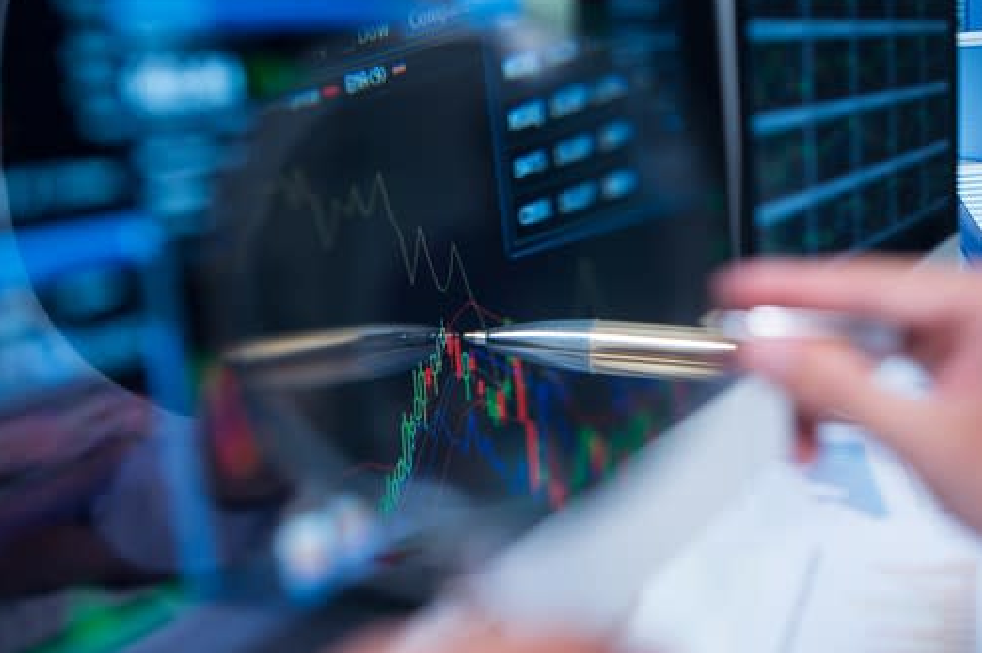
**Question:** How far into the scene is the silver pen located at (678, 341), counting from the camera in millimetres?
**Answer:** about 425 millimeters

